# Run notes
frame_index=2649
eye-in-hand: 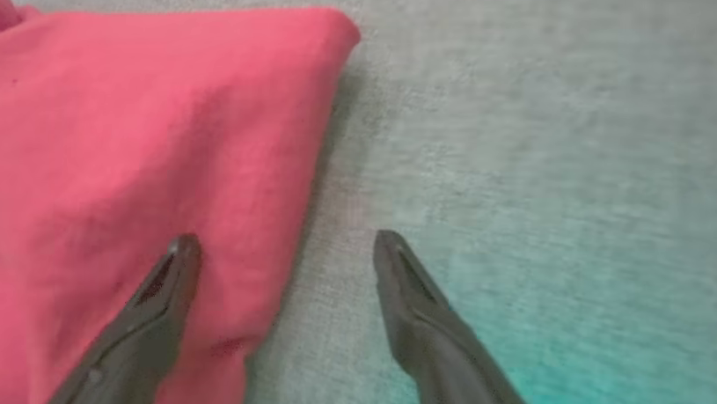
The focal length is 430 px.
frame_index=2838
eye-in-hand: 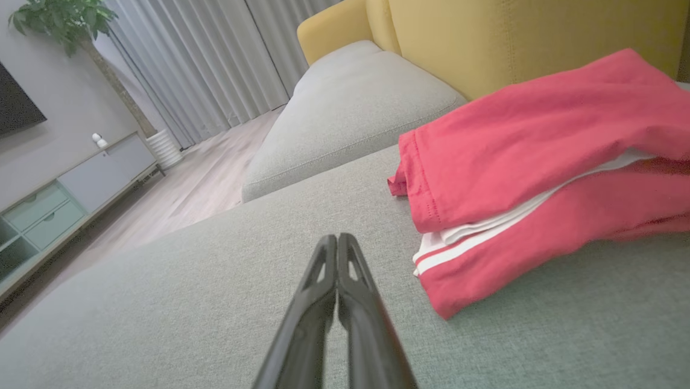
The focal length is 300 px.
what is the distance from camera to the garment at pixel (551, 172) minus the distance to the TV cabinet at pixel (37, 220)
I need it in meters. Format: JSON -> {"result_m": -1.567}
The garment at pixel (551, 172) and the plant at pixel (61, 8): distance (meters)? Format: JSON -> {"result_m": 3.796}
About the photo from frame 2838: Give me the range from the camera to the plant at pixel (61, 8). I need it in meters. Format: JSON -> {"result_m": 2.478}
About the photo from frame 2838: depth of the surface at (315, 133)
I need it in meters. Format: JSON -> {"result_m": 0.724}
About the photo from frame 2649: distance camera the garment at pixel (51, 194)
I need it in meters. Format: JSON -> {"result_m": 0.097}
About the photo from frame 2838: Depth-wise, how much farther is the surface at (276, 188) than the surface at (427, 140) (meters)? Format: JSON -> {"result_m": 0.388}
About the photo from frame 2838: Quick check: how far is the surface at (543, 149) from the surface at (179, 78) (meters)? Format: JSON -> {"result_m": 4.286}
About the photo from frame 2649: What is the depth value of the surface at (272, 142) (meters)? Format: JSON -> {"result_m": 0.103}
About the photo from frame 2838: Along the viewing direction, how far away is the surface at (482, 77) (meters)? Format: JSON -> {"result_m": 0.602}
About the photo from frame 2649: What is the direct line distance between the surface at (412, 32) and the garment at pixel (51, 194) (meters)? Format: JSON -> {"result_m": 0.106}
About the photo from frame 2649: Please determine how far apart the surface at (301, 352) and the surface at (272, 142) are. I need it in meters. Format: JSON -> {"result_m": 0.053}
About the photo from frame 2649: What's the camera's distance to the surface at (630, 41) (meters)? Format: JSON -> {"result_m": 0.109}
